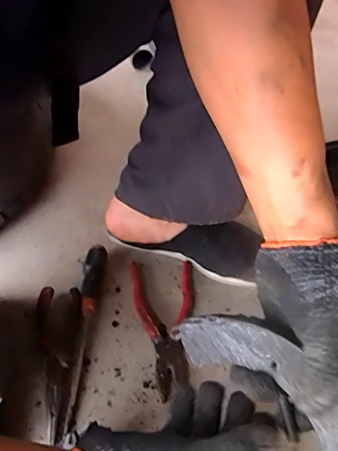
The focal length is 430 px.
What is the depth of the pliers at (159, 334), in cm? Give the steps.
Opposite edges: (132, 261), (165, 402)
Physical span across the line of sight ≈ 18.4 cm
Span in the image = √((165 − 132)² + (402 − 261)²) = 145 px
Distance = focal length × physical span ÷ span in the image = 430 × 18.4 ÷ 145 = 54.6 cm
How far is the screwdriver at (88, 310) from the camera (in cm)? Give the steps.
Opposite edges: (98, 244), (69, 427)
Physical span across the line of sight ≈ 23.1 cm
Span in the image = √((98 − 69)² + (427 − 244)²) = 185 px
Distance = focal length × physical span ÷ span in the image = 430 × 23.1 ÷ 185 = 53.7 cm
